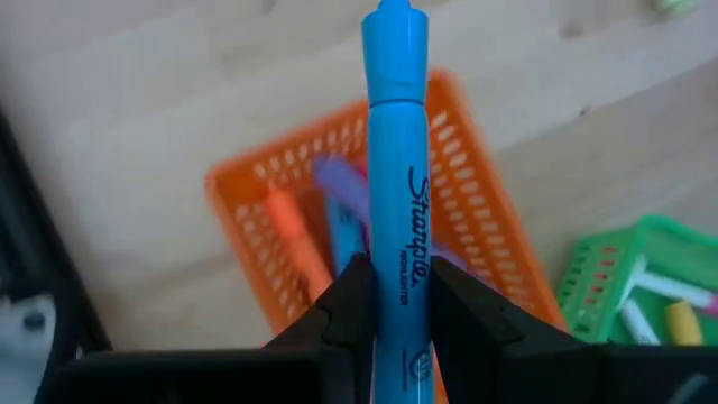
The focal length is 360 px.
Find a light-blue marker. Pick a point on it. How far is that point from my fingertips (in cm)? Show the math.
Where the fingertips would meet: at (395, 269), depth ≈ 11.0 cm
Light-blue marker: at (399, 168), depth ≈ 8.6 cm
Ahead = object depth - fingertip depth = 8.6 - 11.0 = -2.4 cm
Right of the fingertips ≈ -0.1 cm
Down from the fingertips ≈ -2.8 cm
Distance = √(ahead² + right² + down²) = √((-2.4)² + (-0.1)² + (-2.8)²) = 3.7 cm
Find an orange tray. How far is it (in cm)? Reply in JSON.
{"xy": [263, 254], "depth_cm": 15.8}
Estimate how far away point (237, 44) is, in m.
0.199
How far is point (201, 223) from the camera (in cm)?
19.4
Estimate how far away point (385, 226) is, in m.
0.088
